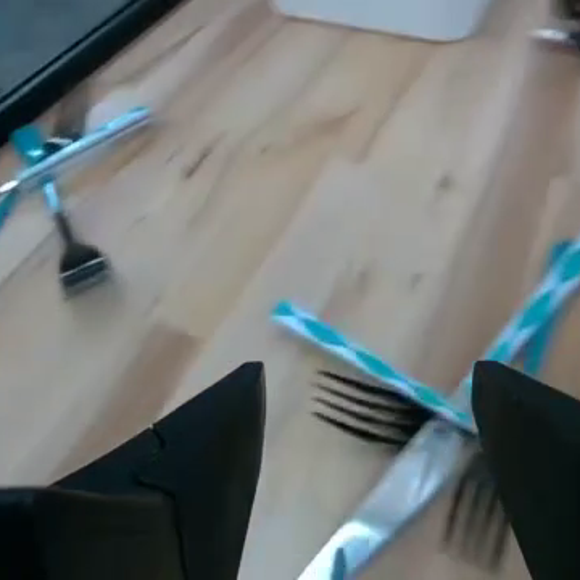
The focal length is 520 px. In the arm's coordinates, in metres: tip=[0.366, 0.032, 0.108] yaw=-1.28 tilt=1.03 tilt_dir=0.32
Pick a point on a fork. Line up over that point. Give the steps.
Fork: pixel (366, 410)
Going straight down, the gripper lands at: (365, 535)
Gap right in the picture ≈ 0.004 m
Gap up in the picture ≈ 0.051 m
Picture right, in the arm's axes = (cos(yaw), sin(yaw)) = (cos(-1.28), sin(-1.28)) = (0.287, -0.958)
Picture up, in the arm's axes = (-sin(yaw), cos(yaw)) = (0.958, 0.287)
Move = gap right * picture right + gap up * picture up = 0.004 * (0.287, -0.958) + 0.051 * (0.958, 0.287) = (0.050, 0.011) m
New position = tip + move = (0.366, 0.032) + (0.050, 0.011) = (0.416, 0.043) m
Length of the move = sqrt(0.050^2 + 0.011^2) = 0.051 m
Lined up before moving (within 0.02 m)? 0.051 >= 0.02, so no
